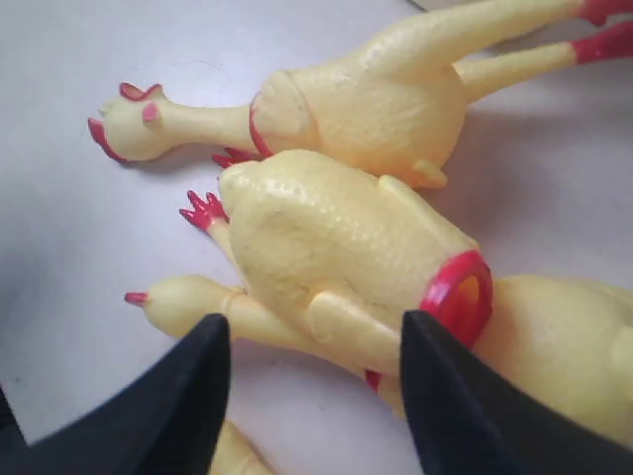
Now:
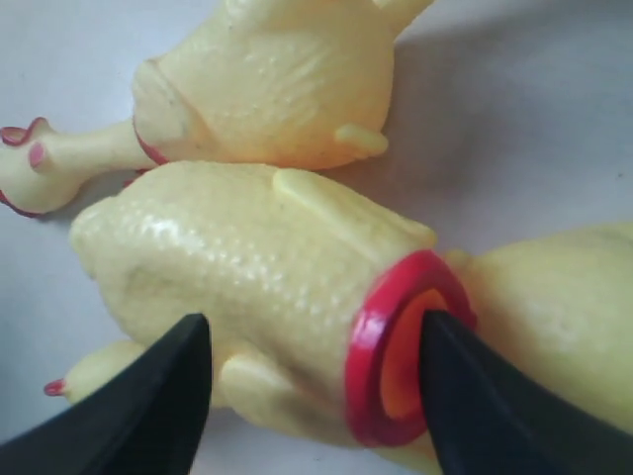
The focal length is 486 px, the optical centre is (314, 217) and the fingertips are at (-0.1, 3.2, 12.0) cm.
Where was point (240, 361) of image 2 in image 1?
[332, 294]
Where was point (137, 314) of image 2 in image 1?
[261, 245]
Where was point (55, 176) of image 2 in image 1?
[159, 134]
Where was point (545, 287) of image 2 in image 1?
[541, 301]
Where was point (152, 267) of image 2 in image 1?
[291, 215]
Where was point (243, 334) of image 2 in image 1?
[343, 274]
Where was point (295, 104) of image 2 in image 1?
[395, 134]
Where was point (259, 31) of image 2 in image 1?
[387, 77]
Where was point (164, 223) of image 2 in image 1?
[305, 187]
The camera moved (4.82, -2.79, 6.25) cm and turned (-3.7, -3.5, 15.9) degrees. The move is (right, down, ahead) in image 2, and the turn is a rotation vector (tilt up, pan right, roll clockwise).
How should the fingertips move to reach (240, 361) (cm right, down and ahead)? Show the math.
Same point in image 1: (332, 294)
Lens distortion: small
With the camera's turn undone = (332, 294) rotated by (3.7, 3.5, -15.9) degrees = (377, 251)
Disparity in x = 377 - 240 = 137 px
Pixels from centre = 377 - 314 = 63 px
Depth = (focal length × move right - pixels from centre × move ahead) / disparity = (486 × 4.82 - 63 × 6.25) / 137 = (2342.52 - 393.75) / 137 = 1948.77 / 137 = 14.2 cm
Right of the camera = (x - centre x) × depth / focal length = (240 - 314) × 14.2 / 486 = -2.2 cm
Down from the camera = (y - centre y) × depth / focal length = (361 - 217) × 14.2 / 486 = 4.2 cm
Offset = (right, down, depth) - fingertips = (-2.2, 4.2, 14.2) - (-0.1, 3.2, 12.0) = (-2.1, 1.0, 2.2) cm
If I closed now, would that point be between the fingertips? no
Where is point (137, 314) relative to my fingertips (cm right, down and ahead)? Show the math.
Same point in image 1: (261, 245)
Lens distortion: small
With the camera's turn undone = (261, 245) rotated by (3.7, 3.5, -15.9) degrees = (296, 223)
Disparity in x = 296 - 137 = 159 px
Pixels from centre = 296 - 314 = -18 px
Depth = (focal length × move right - pixels from centre × move ahead) / disparity = (486 × 4.82 - (-18) × 6.25) / 159 = (2342.52 - (-112.5)) / 159 = 2455.02 / 159 = 15.4 cm
Right of the camera = (x - centre x) × depth / focal length = (137 - 314) × 15.4 / 486 = -5.6 cm
Down from the camera = (y - centre y) × depth / focal length = (314 - 217) × 15.4 / 486 = 3.1 cm
Offset = (right, down, depth) - fingertips = (-5.6, 3.1, 15.4) - (-0.1, 3.2, 12.0) = (-5.5, -0.1, 3.4) cm
If I closed now, would that point be between the fingertips? no
